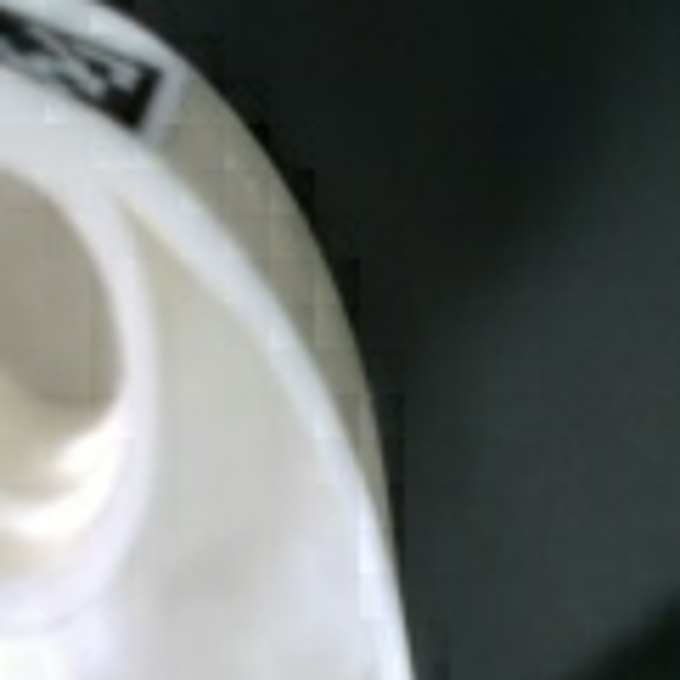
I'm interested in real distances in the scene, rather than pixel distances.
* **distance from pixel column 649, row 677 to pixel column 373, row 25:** 74 millimeters
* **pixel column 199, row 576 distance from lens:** 128 millimeters
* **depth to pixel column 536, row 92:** 124 millimeters
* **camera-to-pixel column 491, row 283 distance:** 129 millimeters
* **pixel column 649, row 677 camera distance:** 143 millimeters
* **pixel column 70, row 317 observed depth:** 122 millimeters
